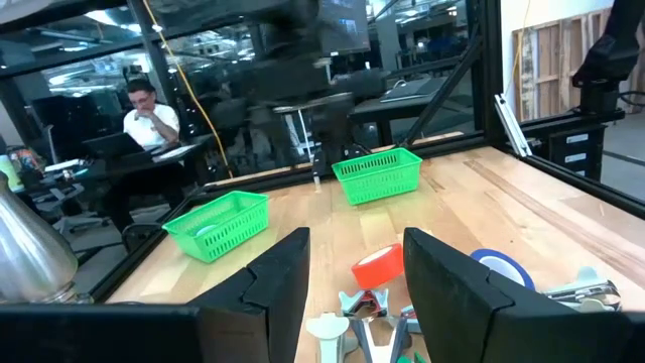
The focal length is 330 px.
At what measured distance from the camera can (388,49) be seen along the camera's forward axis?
110.38 inches

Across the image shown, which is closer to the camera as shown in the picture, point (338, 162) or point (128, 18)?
point (338, 162)

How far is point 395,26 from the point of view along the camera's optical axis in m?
2.75

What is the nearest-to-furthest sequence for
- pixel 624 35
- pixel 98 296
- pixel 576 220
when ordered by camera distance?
pixel 576 220 → pixel 98 296 → pixel 624 35

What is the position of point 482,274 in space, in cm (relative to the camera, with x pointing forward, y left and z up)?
(7.1, -3.4, -2.0)

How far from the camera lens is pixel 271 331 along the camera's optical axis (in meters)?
0.06

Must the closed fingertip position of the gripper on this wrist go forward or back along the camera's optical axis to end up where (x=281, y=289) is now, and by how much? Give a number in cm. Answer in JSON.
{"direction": "back", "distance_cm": 4.2}

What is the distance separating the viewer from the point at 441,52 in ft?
9.15

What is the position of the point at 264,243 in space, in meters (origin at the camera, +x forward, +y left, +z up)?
(0.548, 0.102, -0.098)

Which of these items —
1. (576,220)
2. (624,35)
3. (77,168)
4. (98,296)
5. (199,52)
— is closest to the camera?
(576,220)

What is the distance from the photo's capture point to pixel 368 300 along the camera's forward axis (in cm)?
33.8

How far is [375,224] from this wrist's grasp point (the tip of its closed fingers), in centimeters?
42.8

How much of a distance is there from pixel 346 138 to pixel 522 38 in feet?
10.11

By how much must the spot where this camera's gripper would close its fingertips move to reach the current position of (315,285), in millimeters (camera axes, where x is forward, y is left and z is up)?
(299, 22, -107)

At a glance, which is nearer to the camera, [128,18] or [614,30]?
[614,30]

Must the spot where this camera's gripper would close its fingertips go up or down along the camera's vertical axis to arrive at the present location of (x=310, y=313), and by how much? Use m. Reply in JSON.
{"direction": "down", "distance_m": 0.124}

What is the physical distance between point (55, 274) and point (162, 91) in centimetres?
308.8

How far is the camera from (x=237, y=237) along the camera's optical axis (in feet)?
1.81

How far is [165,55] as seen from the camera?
9.522 feet

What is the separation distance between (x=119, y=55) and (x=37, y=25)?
70.4cm

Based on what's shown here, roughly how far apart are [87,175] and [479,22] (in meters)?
2.44

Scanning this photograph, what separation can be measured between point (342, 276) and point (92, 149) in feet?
7.96

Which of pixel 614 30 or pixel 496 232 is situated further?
pixel 614 30

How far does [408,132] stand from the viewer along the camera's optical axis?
0.82m

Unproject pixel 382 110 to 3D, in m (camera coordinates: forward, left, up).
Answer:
(1.212, -0.212, 0.276)

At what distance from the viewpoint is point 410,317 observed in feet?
1.03

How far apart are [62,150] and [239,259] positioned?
350.8 cm
